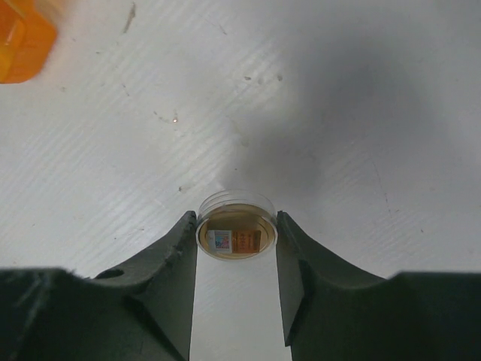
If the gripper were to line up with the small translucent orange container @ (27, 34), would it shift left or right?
left
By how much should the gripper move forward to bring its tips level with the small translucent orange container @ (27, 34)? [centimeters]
7 cm
